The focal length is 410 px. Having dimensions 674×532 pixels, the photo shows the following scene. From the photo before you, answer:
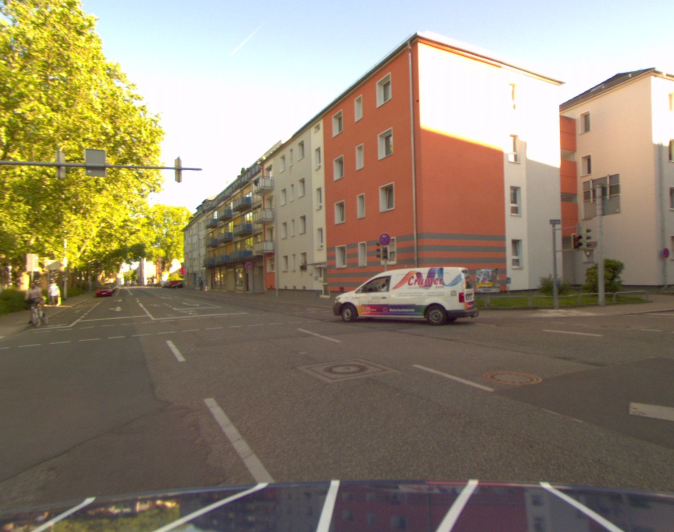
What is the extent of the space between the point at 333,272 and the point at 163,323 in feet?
40.4

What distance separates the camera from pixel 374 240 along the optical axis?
72.2 feet

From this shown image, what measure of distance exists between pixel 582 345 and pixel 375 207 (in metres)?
14.0

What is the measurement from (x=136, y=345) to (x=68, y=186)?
2210 cm

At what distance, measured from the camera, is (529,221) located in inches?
860

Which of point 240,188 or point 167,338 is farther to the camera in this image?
point 240,188

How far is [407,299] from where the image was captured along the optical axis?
12.7 m

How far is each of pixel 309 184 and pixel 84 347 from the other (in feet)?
68.6

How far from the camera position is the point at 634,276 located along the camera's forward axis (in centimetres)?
2349

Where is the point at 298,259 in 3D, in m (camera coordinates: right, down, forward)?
(-2.99, -0.44, 31.46)

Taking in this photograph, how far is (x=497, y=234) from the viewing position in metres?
20.6

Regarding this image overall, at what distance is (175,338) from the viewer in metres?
11.8

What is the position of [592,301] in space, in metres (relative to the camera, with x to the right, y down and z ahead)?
(10.83, 1.52, 17.41)

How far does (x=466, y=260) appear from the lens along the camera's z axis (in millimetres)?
19604

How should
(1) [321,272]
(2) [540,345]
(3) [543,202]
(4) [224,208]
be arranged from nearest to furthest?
1. (2) [540,345]
2. (3) [543,202]
3. (1) [321,272]
4. (4) [224,208]

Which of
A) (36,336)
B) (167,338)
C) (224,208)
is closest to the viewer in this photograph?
(167,338)

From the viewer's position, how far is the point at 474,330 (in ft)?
39.4

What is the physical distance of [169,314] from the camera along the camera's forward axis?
2065 cm

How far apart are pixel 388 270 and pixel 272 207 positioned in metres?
20.0

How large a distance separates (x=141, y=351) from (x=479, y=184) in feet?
54.7

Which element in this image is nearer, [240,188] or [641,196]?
[641,196]

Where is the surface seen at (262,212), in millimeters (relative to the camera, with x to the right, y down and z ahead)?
(-6599, -4644, 35668)

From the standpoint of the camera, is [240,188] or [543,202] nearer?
[543,202]
